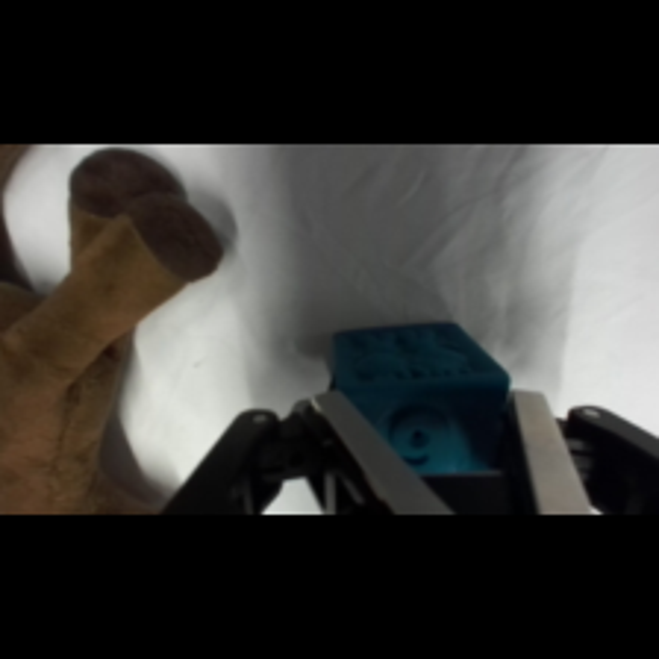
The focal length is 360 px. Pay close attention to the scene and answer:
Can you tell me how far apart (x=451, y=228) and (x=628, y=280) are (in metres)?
0.080

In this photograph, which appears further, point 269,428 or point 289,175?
point 289,175

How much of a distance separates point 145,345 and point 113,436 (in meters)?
0.055

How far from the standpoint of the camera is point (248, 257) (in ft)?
0.487

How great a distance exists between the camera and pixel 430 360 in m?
0.127

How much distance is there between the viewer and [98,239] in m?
0.113

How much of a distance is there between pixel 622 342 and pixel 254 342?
6.54 inches

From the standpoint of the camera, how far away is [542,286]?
0.152 meters

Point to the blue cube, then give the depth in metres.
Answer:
(419,392), 0.116 metres

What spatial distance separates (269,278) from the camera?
151 mm

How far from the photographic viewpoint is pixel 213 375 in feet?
0.548

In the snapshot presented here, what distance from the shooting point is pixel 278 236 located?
14.6cm

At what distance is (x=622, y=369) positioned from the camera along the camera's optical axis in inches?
6.49

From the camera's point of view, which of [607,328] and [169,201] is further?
[607,328]

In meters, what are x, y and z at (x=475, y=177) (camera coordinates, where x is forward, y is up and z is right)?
(0.138, 0.061, 0.056)

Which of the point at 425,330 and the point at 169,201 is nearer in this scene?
the point at 169,201

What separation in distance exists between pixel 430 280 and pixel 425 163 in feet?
0.151

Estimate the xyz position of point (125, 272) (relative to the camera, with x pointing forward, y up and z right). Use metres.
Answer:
(0.111, 0.019, -0.064)
